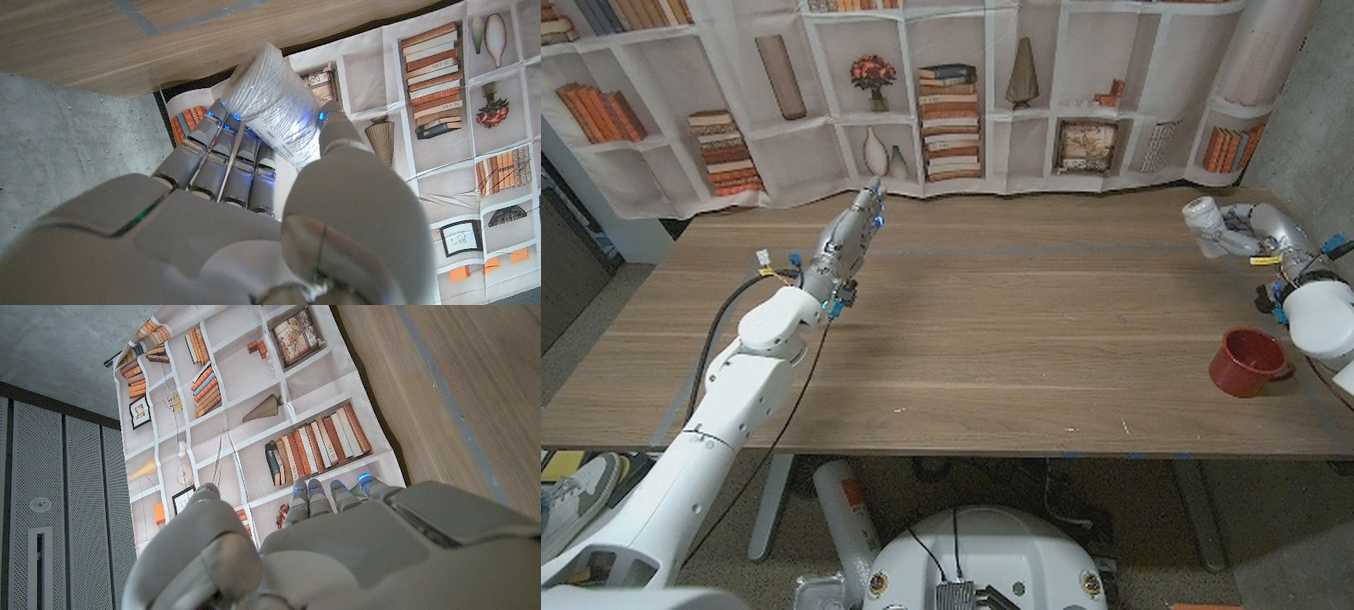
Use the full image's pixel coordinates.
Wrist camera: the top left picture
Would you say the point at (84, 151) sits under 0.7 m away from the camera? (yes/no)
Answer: yes
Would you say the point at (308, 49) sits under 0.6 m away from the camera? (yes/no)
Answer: yes
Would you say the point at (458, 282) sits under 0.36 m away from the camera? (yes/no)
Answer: no
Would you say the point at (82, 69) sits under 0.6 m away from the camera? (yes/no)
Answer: yes
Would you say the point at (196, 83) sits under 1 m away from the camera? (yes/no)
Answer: yes
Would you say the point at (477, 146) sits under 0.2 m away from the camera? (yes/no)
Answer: no
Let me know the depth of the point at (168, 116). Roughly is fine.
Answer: 0.55 m
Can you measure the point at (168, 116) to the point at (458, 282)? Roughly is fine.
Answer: 1.01 m
